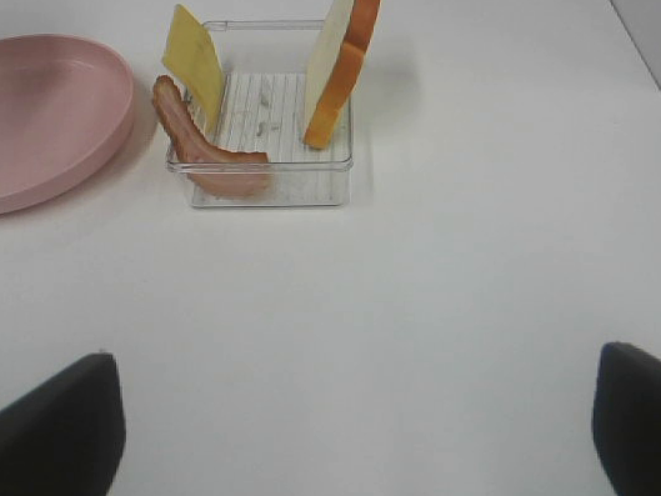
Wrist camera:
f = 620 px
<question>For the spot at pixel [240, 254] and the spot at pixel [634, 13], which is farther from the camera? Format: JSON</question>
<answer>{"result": "spot at pixel [634, 13]"}</answer>
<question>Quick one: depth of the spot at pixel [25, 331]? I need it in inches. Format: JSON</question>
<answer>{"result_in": 16.4}</answer>
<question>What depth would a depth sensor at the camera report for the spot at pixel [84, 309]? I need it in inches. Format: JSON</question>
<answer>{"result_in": 16.8}</answer>
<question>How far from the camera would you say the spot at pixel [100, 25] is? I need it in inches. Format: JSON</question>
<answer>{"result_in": 25.4}</answer>
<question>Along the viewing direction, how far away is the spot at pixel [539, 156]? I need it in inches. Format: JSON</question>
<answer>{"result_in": 20.0}</answer>
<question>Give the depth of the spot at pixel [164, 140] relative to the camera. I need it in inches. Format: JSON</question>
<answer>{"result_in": 21.0}</answer>
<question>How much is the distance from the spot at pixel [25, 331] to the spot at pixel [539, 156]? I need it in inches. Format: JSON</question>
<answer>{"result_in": 15.8}</answer>
